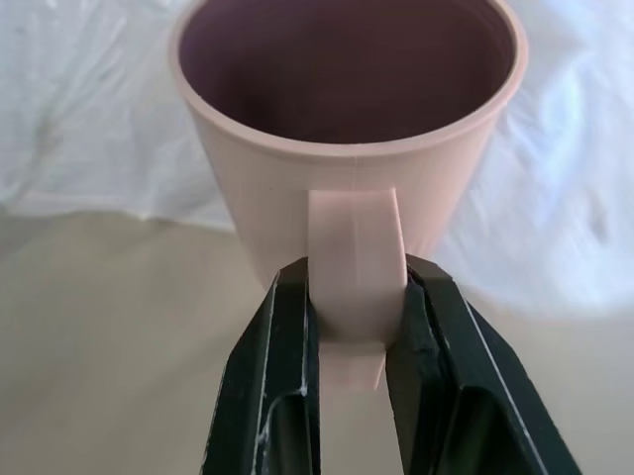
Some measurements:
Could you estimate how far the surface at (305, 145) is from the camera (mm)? 75 millimetres.
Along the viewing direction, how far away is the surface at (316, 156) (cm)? 7.5 centimetres.
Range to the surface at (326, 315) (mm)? 70 millimetres.
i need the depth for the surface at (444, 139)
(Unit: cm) 8.0 centimetres.
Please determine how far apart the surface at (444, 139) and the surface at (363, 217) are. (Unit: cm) 2.4 centimetres.
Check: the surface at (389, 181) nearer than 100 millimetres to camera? Yep.
